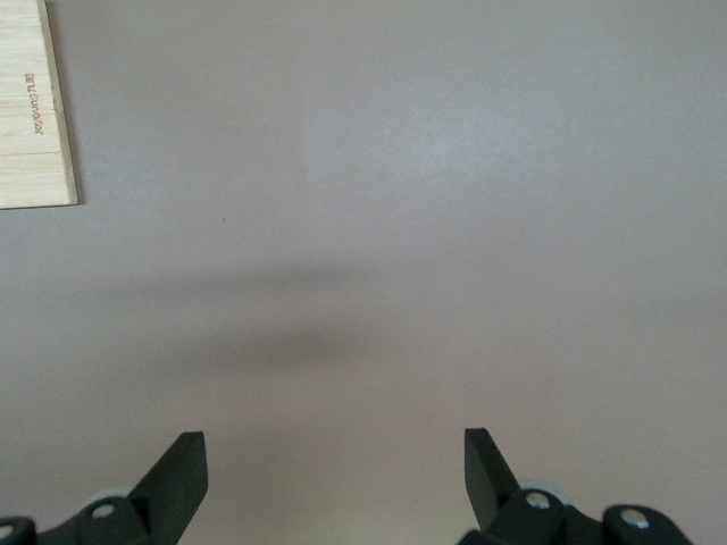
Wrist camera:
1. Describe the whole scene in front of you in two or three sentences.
A plain, greyish surface fills most of the view, with soft shadows and a faint patch of reflected light. A piece of pale wood with small printed lettering is partly visible in the top left corner. Two black gripper fingers reach in from the bottom edge, spread apart with nothing between them.
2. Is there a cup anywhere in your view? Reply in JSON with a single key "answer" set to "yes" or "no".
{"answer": "no"}
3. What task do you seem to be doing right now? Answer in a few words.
Unclear; gripper open, holding nothing
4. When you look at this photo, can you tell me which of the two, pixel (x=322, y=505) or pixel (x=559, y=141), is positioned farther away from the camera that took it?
Looks like pixel (x=322, y=505).
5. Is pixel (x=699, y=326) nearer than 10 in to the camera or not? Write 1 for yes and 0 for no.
0
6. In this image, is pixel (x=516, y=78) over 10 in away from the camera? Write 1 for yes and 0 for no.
1
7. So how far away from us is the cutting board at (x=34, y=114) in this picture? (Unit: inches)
The camera is 20.5 in from the cutting board at (x=34, y=114).
